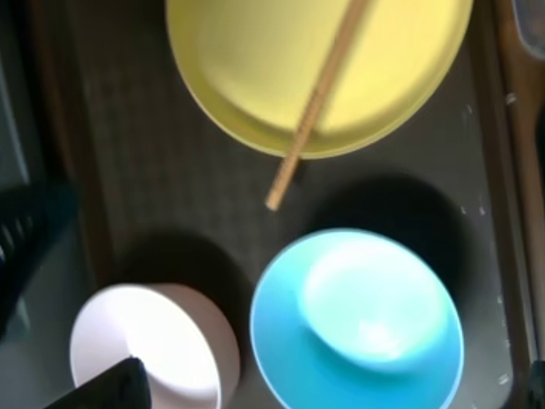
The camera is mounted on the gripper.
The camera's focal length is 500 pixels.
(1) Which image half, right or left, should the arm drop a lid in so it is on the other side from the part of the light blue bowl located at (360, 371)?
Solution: Left
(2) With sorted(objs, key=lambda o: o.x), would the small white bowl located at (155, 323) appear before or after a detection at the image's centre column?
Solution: Before
